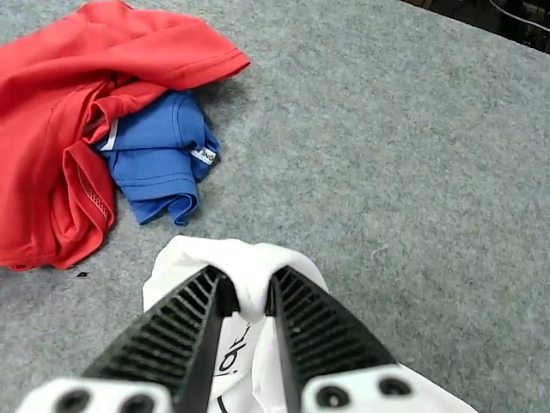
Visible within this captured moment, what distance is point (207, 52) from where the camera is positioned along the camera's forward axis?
13.35 inches

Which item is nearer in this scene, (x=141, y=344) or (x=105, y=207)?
(x=141, y=344)

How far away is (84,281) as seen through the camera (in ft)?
1.00

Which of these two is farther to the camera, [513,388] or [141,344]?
[513,388]

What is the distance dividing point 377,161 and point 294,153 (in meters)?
0.07

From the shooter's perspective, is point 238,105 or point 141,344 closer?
point 141,344

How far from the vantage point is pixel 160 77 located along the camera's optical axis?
323mm

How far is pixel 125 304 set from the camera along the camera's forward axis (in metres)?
0.30

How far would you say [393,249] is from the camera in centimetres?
30.7

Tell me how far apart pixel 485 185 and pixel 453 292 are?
0.322 feet

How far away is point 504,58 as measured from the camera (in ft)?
1.25

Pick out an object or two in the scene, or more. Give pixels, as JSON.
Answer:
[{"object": "white shirt", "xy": [202, 256]}]

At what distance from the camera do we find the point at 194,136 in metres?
0.33

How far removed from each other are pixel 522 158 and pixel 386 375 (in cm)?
33.3

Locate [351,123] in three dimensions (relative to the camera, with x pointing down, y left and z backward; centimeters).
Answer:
(-7.0, -8.0, -35.5)

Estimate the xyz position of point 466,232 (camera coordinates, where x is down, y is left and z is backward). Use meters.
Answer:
(0.025, -0.161, -0.311)

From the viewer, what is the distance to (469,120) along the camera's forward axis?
35.3cm

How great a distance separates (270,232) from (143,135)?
0.426 ft
